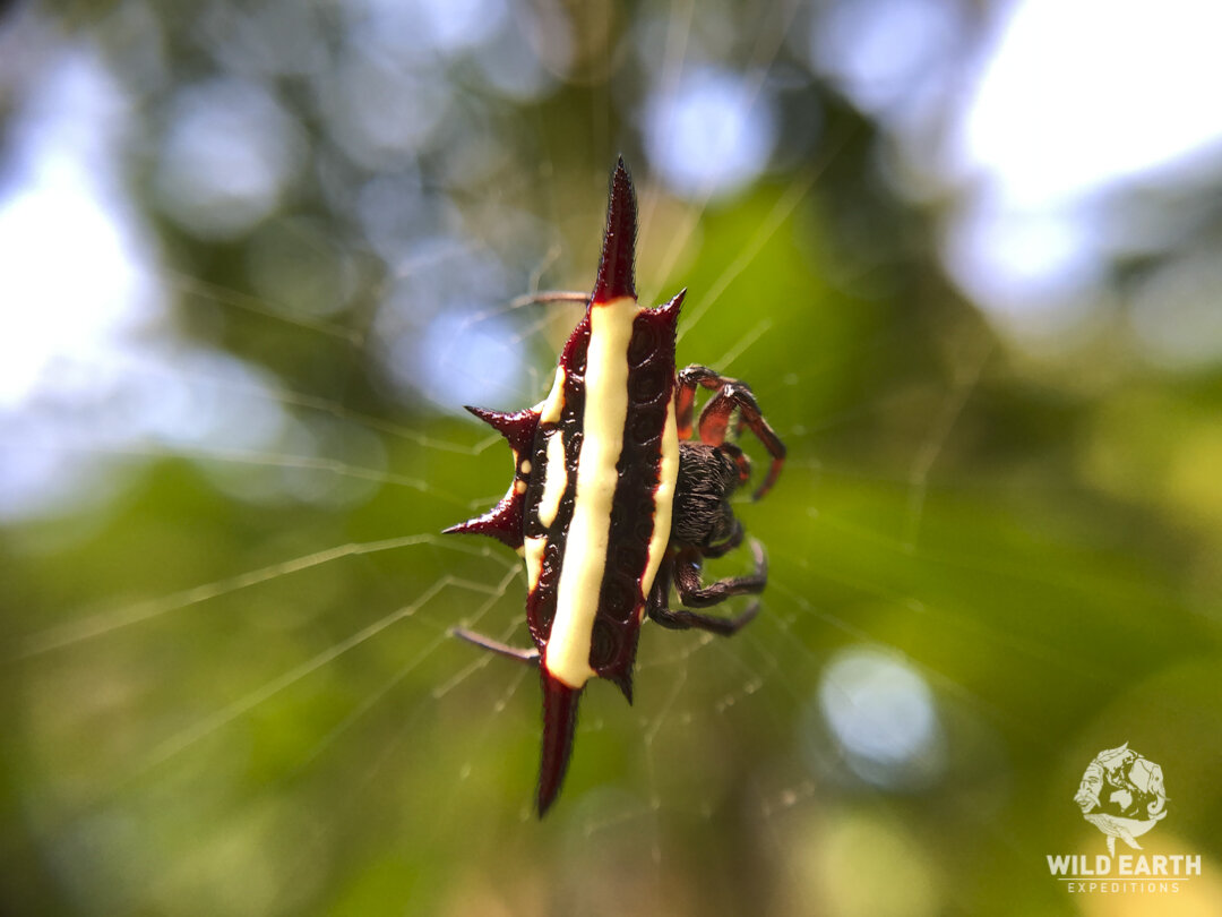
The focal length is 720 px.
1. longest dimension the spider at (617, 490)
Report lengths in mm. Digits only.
14
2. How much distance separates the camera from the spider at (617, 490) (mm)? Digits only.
15
